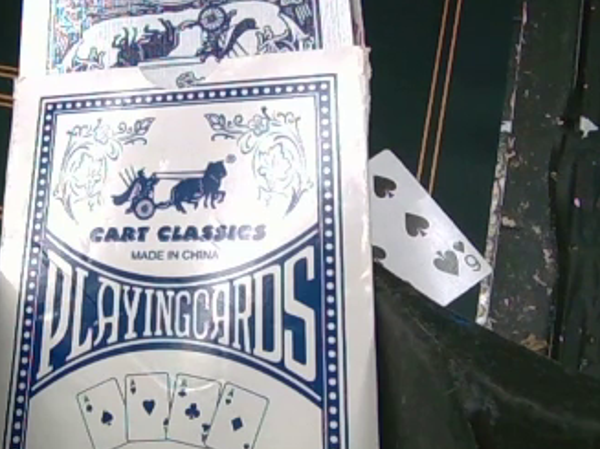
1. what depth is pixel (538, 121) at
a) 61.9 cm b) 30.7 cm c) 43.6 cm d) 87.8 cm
c
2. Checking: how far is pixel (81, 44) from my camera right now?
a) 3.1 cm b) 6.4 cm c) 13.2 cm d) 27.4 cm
c
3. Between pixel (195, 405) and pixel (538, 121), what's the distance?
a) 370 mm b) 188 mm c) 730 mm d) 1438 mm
a
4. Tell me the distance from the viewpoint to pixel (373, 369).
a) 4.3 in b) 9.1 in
a
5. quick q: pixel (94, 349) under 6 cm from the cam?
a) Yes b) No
b
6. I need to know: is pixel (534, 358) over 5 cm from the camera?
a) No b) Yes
b
